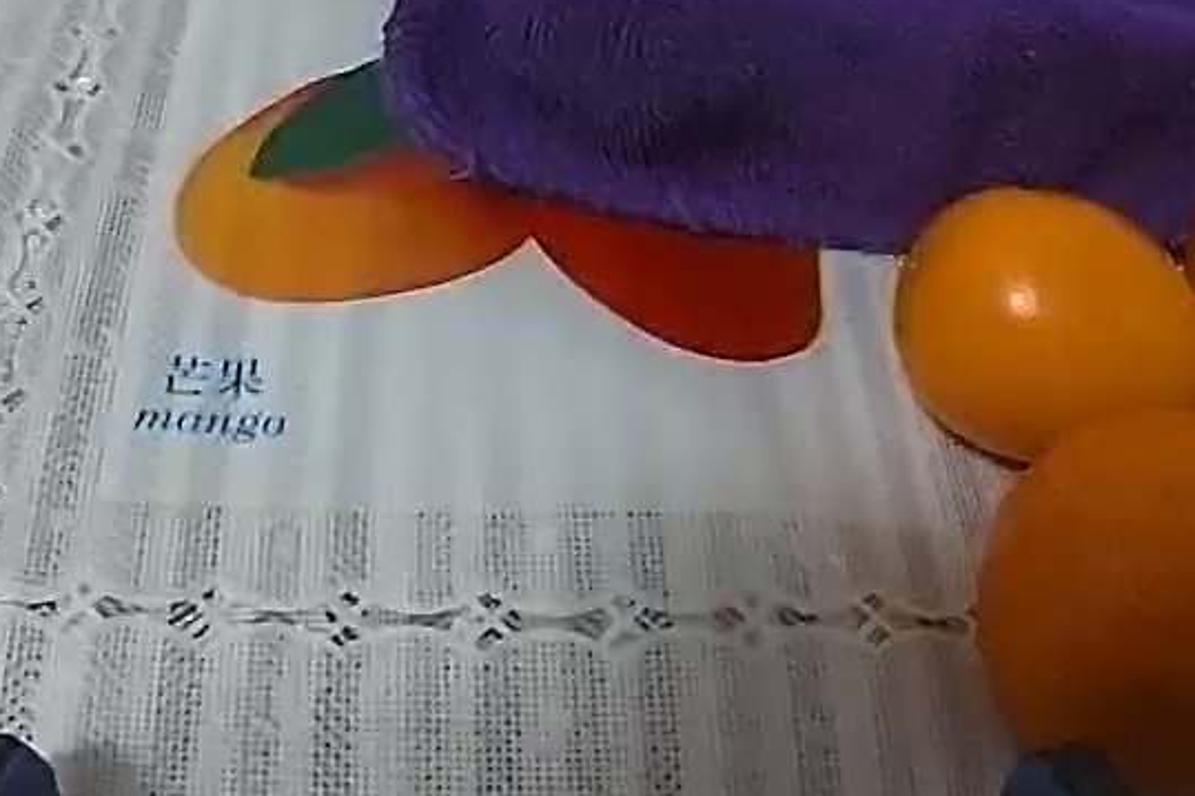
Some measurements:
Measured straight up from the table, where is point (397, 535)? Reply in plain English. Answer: It's 0.0 inches up.
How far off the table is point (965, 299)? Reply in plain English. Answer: It's 0.8 inches up.
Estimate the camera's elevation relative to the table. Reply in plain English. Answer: The camera is at 4.7 inches.
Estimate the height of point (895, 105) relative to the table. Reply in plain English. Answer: It's 0.9 inches up.
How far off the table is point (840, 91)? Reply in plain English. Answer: It's 1.0 inches up.
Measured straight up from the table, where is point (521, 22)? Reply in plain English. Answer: Its height is 1.0 inches.
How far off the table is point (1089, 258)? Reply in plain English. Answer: Its height is 1.1 inches.
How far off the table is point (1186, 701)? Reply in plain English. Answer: It's 0.9 inches up.
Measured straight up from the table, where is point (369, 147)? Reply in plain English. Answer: It's 0.0 inches up.
